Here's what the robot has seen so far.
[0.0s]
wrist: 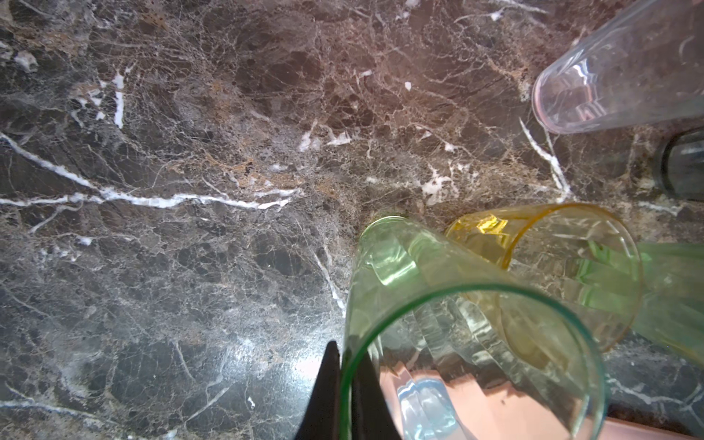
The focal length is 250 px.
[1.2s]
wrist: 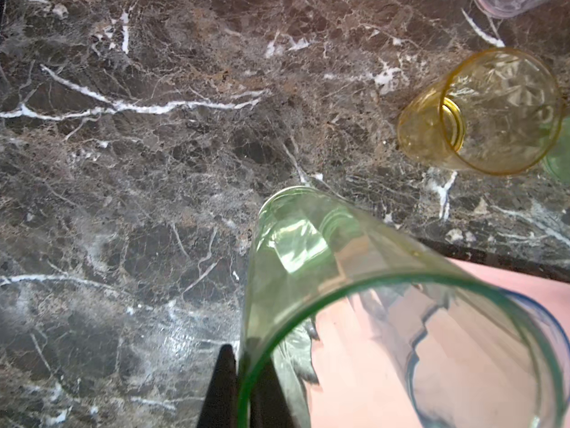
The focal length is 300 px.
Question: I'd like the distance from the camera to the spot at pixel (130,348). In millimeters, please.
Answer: 310 mm

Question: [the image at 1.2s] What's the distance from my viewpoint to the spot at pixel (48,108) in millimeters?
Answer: 277 mm

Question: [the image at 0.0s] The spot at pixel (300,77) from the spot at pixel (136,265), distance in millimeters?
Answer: 198 mm

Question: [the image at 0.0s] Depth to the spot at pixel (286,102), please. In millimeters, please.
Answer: 206 mm

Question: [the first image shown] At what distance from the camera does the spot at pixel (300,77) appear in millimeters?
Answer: 205 mm

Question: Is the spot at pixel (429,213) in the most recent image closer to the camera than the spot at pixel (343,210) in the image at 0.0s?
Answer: no

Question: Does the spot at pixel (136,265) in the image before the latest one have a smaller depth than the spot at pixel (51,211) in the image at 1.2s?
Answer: yes

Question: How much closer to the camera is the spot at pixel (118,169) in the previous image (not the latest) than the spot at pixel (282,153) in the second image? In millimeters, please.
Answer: 109 mm

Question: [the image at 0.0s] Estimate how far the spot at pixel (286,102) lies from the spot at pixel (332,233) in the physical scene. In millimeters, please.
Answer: 109 mm

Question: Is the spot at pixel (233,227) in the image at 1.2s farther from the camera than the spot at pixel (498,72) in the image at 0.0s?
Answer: yes

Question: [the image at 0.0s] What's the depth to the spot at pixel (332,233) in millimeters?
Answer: 214 mm

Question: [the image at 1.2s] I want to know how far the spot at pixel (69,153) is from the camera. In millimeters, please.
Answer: 284 mm

